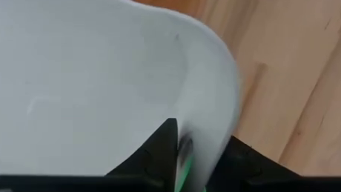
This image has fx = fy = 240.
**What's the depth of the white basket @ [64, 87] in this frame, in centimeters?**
26.5 centimeters

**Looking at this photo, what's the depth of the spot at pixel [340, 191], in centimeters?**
3.5 centimeters

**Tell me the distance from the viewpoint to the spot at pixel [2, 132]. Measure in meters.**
0.279 meters

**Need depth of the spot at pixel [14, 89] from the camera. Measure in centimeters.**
26.8 centimeters

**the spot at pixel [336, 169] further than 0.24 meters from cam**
Yes

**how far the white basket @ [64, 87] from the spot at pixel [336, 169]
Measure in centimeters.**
38.9 centimeters

